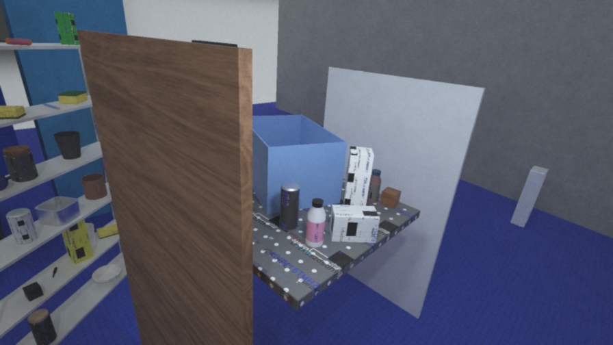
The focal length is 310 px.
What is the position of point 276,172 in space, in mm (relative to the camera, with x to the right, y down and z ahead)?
(-91, 1, 913)

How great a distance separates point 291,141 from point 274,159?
1.409 ft

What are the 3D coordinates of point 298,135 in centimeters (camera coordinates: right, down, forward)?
(-3.4, -15.7, 131.6)

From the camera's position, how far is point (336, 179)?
1.011 metres

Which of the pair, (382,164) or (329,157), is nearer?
(329,157)

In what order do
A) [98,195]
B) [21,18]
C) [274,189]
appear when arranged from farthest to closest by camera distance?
[21,18] > [98,195] > [274,189]

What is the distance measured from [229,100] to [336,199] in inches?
28.05

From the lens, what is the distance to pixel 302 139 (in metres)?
1.304

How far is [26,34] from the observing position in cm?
163.4

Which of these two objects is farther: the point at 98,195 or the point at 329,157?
the point at 98,195

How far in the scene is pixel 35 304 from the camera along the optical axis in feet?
3.857

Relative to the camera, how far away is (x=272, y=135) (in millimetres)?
1269

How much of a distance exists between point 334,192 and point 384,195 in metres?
0.173

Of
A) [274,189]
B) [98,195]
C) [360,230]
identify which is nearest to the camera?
[360,230]

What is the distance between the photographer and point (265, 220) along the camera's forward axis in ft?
3.043

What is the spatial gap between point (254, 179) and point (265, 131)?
26.0 cm

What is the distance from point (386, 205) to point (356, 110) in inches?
23.88

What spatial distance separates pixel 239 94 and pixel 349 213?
1.791 ft

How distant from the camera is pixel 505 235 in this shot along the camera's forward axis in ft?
7.560

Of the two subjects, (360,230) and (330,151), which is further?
(330,151)

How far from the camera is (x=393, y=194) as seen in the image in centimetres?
103.1

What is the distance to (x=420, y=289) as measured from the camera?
1.486 metres

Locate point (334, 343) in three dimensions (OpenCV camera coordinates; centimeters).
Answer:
(12.8, 77.0, 137.7)
